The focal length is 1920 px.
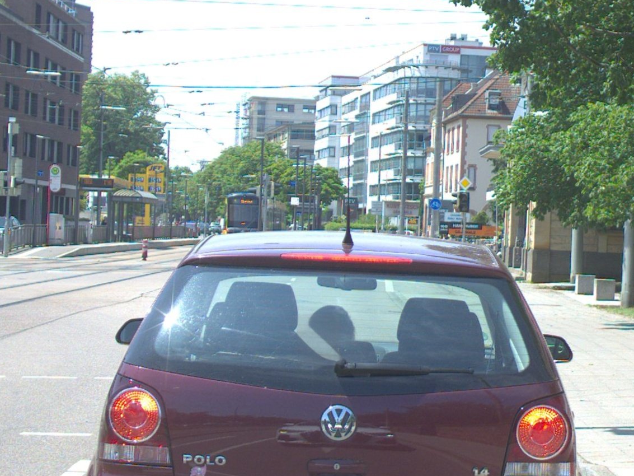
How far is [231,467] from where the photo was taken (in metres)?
5.80

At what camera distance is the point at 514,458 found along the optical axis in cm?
578

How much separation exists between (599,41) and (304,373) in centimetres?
2412

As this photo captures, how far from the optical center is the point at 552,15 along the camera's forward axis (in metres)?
28.6

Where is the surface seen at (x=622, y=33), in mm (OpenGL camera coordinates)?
(4617, 3072, -28827)

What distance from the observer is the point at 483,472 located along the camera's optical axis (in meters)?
5.75

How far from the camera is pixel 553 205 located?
59.6 metres

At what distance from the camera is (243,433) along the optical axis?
5.75m

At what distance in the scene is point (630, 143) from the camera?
41985 millimetres

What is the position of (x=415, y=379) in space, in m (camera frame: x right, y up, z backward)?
(0.35, -0.50, -6.75)

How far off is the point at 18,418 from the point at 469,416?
29.1 feet

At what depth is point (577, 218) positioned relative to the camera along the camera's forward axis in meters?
59.6

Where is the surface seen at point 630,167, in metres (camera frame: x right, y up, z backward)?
(6.72, 1.51, -40.85)

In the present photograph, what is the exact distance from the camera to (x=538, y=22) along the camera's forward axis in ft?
93.2

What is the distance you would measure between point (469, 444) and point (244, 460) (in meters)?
0.68

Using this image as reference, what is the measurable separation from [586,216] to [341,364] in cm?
4463

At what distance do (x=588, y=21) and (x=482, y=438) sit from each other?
2135 cm
